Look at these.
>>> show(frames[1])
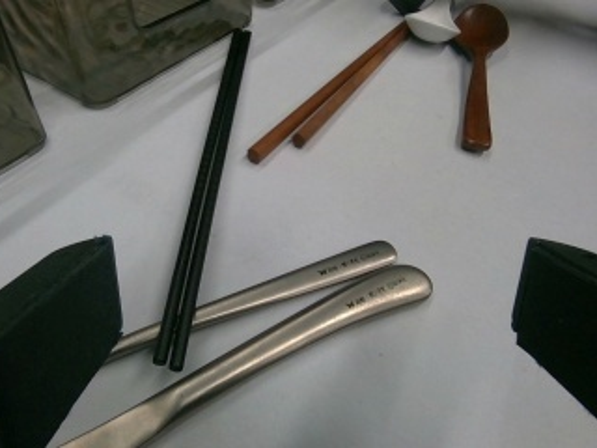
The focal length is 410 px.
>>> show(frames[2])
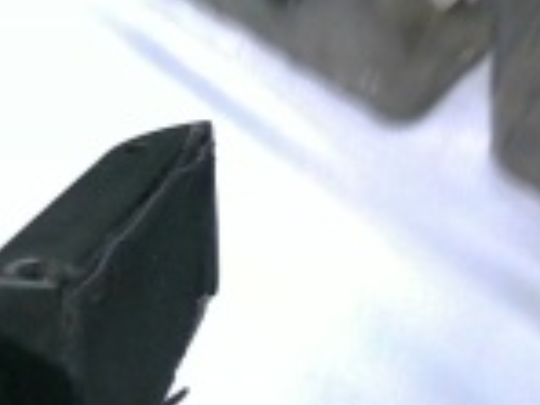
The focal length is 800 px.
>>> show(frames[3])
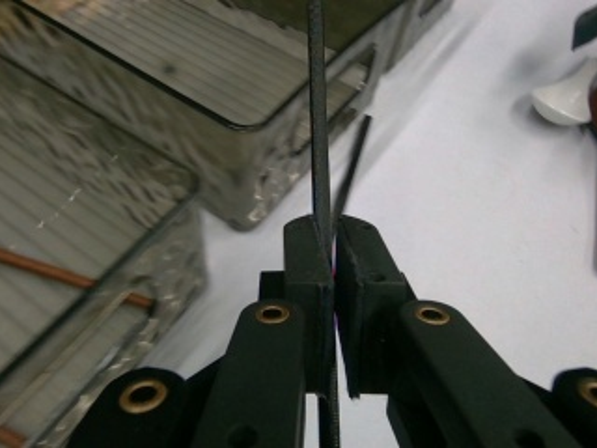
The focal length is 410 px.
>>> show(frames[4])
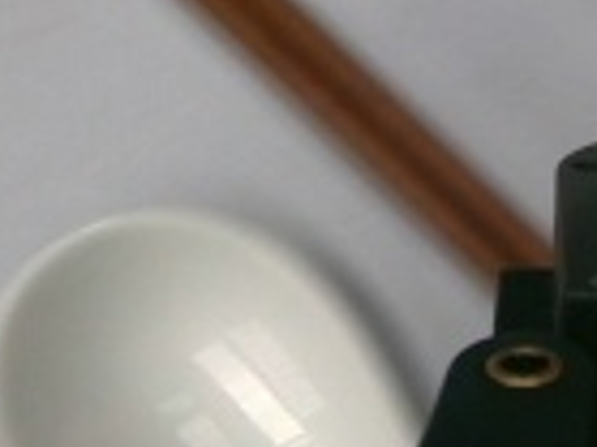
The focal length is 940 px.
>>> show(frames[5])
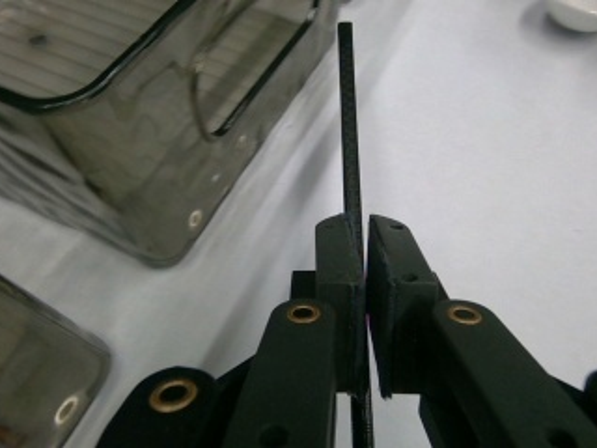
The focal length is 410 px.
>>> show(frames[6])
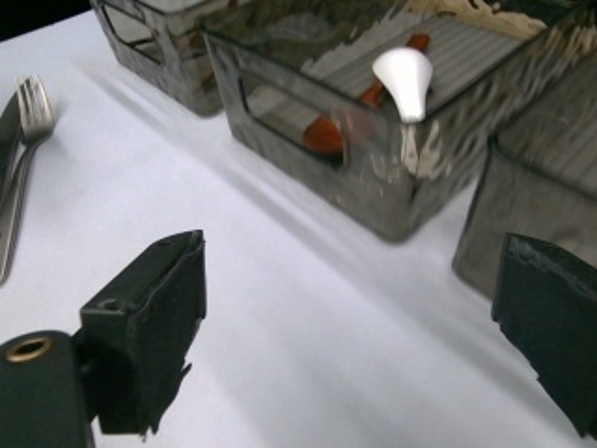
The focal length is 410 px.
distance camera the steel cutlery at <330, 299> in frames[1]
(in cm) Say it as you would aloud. Fifteen centimetres
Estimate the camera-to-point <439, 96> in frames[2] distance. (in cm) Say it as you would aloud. Twenty-four centimetres
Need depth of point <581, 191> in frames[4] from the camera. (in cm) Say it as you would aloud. Nine centimetres
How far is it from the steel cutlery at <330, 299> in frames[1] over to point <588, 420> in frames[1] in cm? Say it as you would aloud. Ten centimetres
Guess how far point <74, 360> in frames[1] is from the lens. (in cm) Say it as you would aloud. Seven centimetres
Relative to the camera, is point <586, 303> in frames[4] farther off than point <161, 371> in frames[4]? No
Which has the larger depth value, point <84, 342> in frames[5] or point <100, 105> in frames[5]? Point <84, 342> in frames[5]
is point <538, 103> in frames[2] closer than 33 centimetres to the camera Yes
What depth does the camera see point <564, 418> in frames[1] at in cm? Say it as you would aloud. Fourteen centimetres
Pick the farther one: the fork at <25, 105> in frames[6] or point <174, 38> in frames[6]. The fork at <25, 105> in frames[6]
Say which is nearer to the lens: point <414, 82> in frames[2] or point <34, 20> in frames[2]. Point <414, 82> in frames[2]
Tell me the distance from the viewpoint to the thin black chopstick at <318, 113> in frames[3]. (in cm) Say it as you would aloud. Twelve centimetres
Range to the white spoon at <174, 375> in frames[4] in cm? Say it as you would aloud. Thirteen centimetres
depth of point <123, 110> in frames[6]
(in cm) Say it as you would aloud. Thirty-three centimetres
